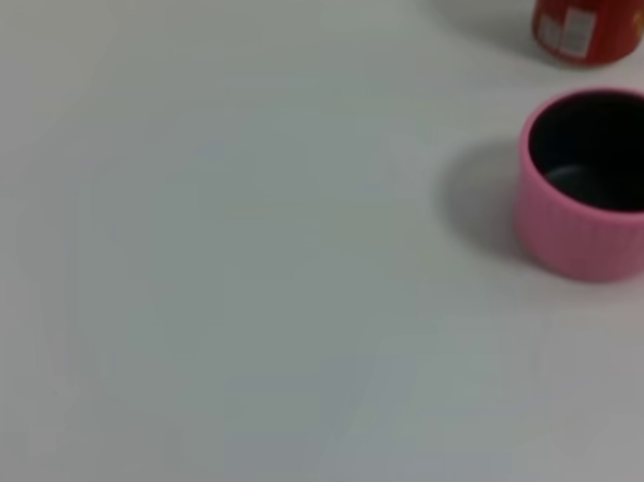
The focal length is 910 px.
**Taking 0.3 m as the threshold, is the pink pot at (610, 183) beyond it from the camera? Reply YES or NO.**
YES.

